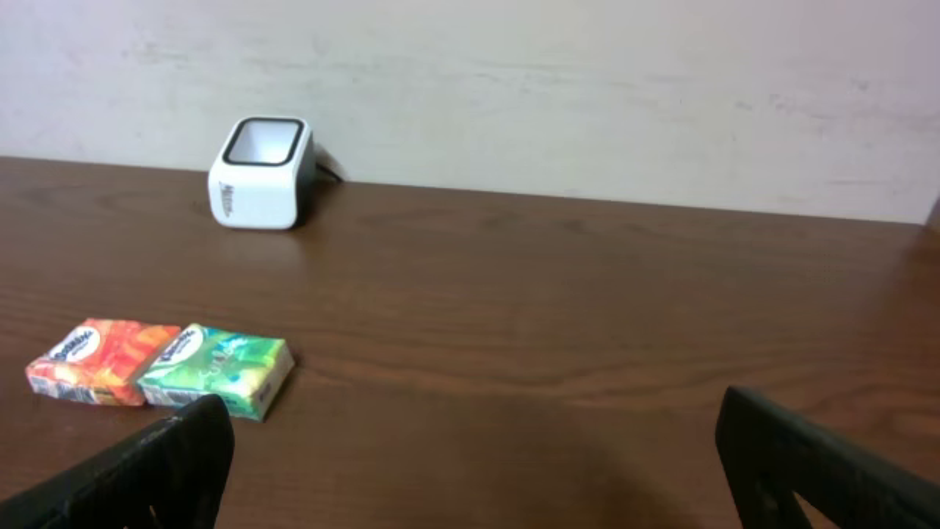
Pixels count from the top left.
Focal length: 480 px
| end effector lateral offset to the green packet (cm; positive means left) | 14.3 |
